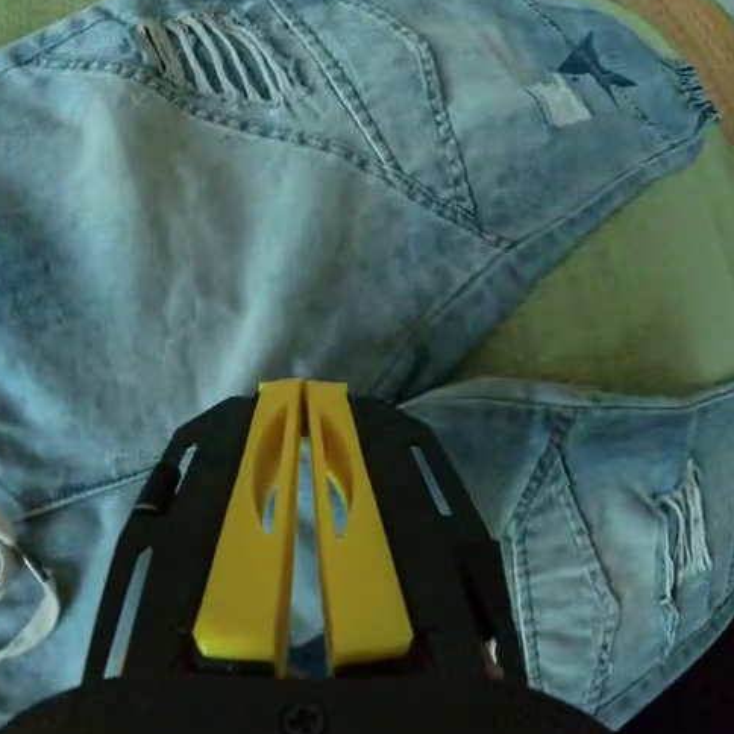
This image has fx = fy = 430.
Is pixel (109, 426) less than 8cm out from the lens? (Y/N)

N.

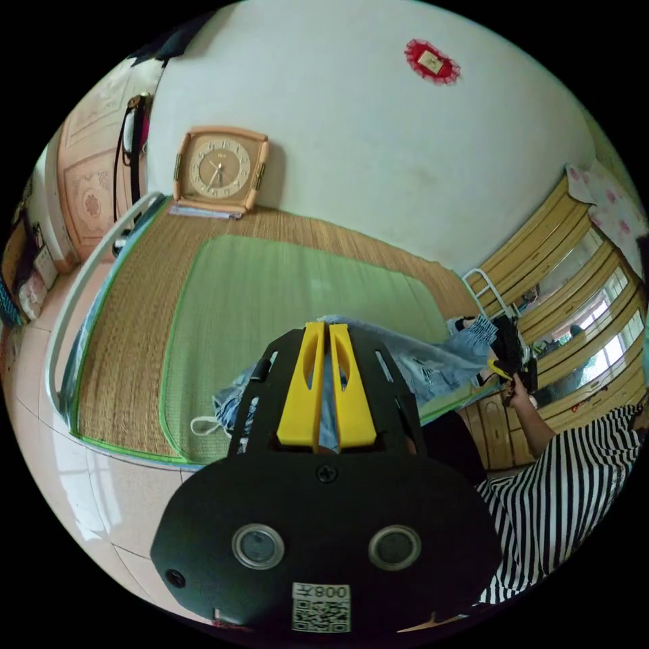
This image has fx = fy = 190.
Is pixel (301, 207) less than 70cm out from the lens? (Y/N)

N.

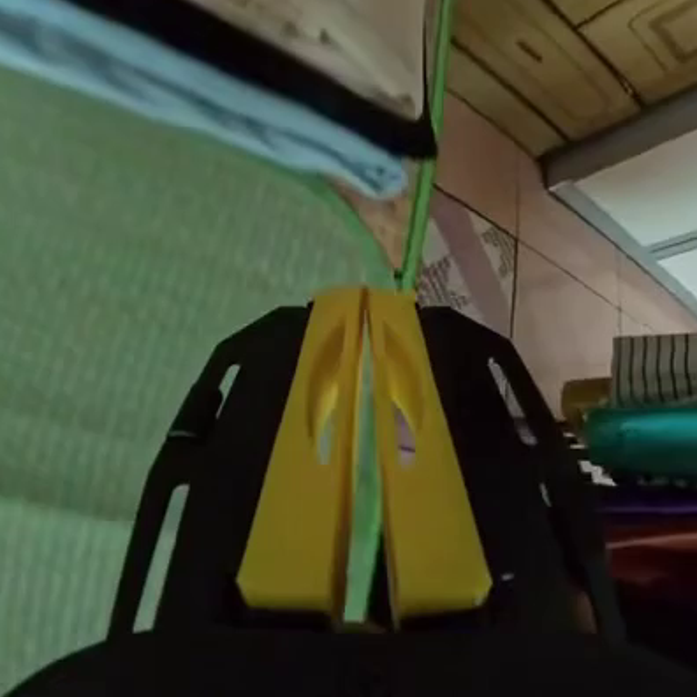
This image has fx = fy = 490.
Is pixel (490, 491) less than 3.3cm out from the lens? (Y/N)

N.

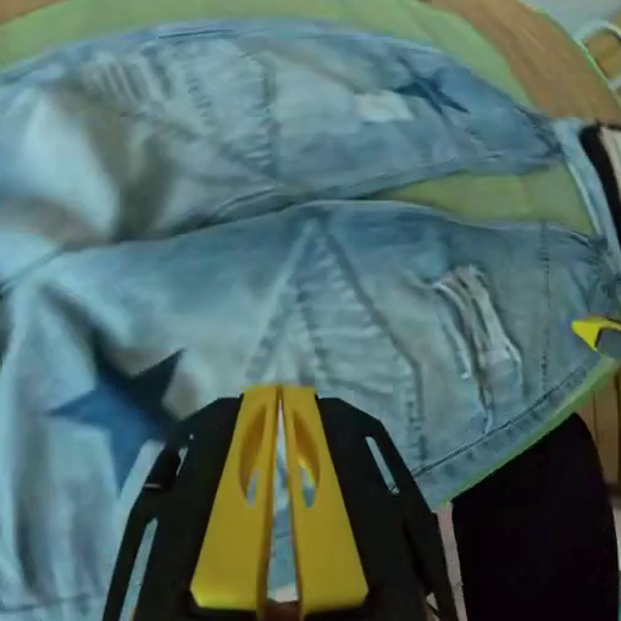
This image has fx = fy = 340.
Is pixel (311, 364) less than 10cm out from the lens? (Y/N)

N.

